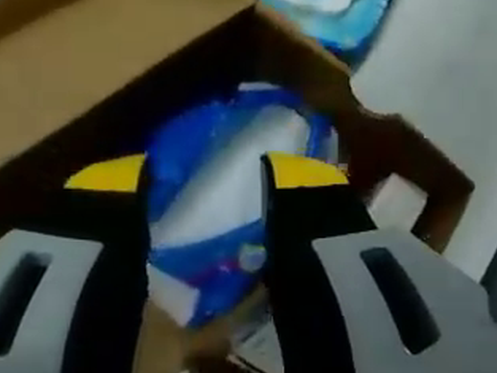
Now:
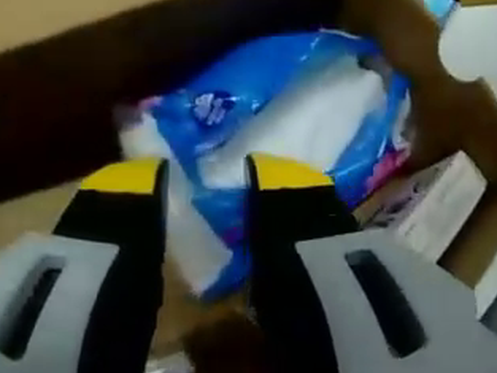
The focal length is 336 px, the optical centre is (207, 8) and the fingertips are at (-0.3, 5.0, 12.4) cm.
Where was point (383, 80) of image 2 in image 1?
[306, 122]
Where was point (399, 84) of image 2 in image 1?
[322, 124]
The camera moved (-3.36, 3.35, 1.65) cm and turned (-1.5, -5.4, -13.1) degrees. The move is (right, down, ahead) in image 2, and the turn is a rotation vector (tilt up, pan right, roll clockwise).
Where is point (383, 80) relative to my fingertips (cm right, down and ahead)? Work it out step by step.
In image 1: (306, 122)
Lens distortion: too large to triangulate
Estimated depth ≈ 14.9 cm
Right of the camera ≈ 8.8 cm
Down from the camera ≈ 3.6 cm
From the fingertips = (right, down, depth) − fingertips = (8.8, 3.6, 14.9) − (-0.3, 5.0, 12.4) = (9.1, -1.4, 2.5) cm
Between the fingers? no
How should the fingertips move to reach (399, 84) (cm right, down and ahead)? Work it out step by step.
In image 1: (322, 124)
Lens distortion: too large to triangulate
Estimated depth ≈ 14.4 cm
Right of the camera ≈ 9.5 cm
Down from the camera ≈ 3.8 cm
From the fingertips = (right, down, depth) − fingertips = (9.5, 3.8, 14.4) − (-0.3, 5.0, 12.4) = (9.8, -1.2, 2.0) cm
Between the fingers? no
